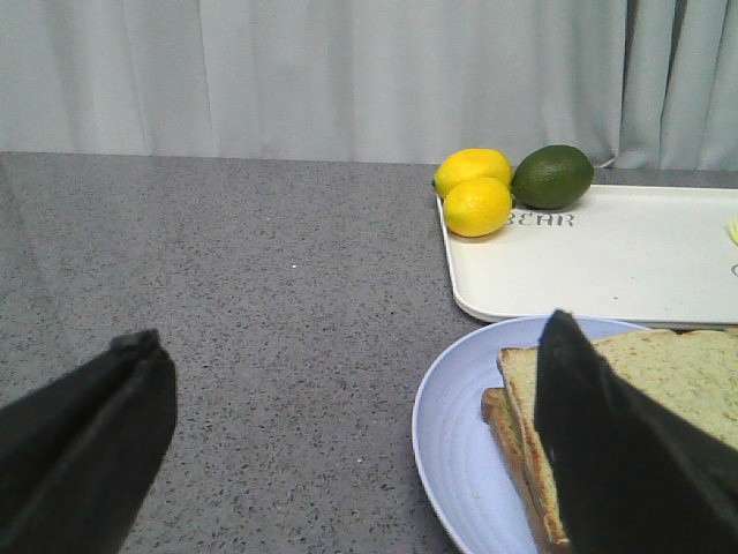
> How far into the scene is the white tray located at (x=623, y=247), counting from the camera?
Approx. 54.7 centimeters
> Measure how far the spot at pixel (x=579, y=104) and the plate located at (x=461, y=439) are from each other.
Approx. 52.5 centimeters
> Distance of the spot at pixel (x=501, y=271) from the lens?
Approx. 50.5 centimeters
> In terms of depth, which comes first from the camera: the dark green fruit located at (x=554, y=176) or the plate located at (x=461, y=439)?
The plate
